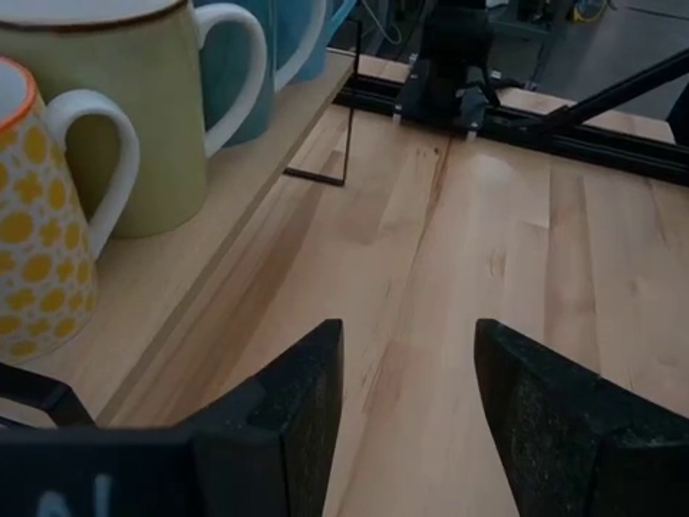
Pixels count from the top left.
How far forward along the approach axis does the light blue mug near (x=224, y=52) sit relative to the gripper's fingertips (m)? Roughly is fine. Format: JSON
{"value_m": 0.19}
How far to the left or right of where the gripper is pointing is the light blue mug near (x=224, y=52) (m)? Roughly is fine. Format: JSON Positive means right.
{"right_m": -0.10}
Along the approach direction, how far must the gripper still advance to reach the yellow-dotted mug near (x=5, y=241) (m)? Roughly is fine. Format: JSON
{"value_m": 0.05}
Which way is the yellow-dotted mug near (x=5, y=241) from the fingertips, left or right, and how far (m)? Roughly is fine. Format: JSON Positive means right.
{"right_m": -0.14}
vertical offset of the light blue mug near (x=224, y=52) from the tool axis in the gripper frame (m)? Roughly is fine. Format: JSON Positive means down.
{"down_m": -0.08}
